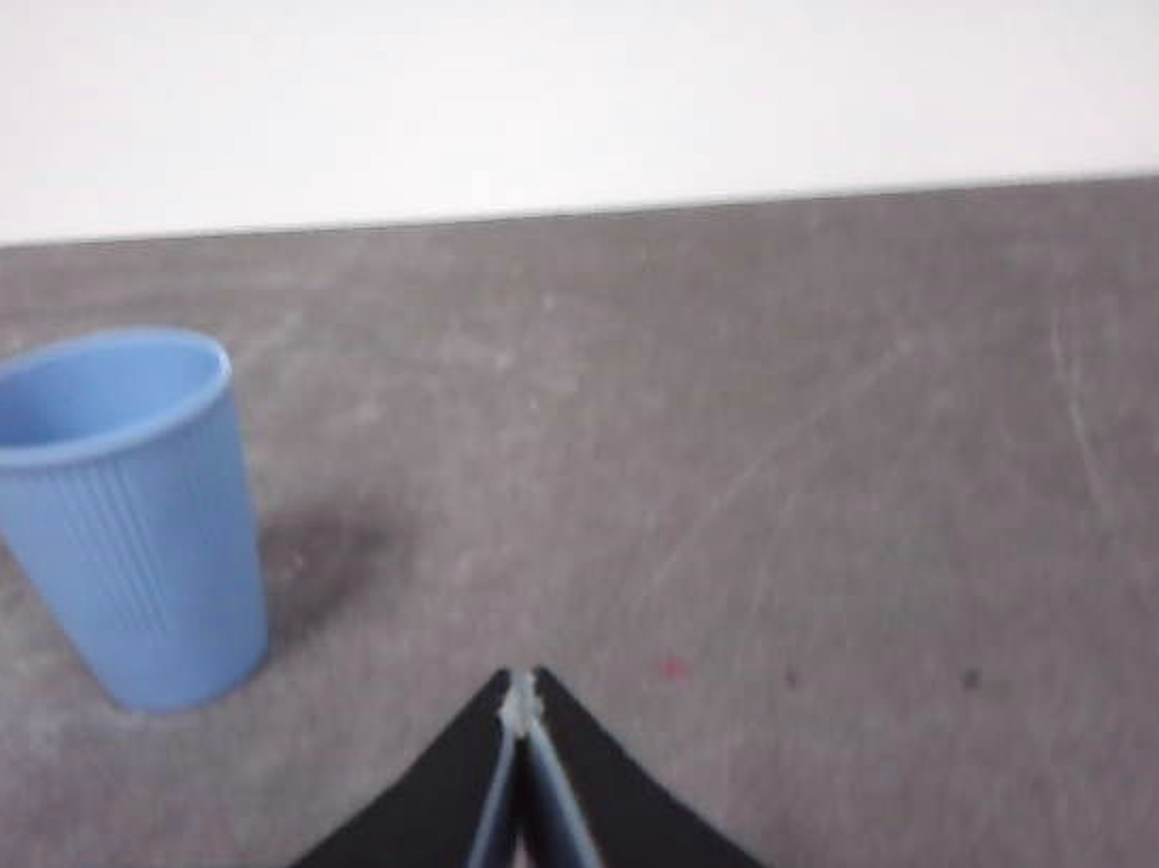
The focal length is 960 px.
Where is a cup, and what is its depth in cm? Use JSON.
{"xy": [113, 511], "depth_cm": 25.5}
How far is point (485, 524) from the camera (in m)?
0.390
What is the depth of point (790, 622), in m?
0.320
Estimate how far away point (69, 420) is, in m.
0.311
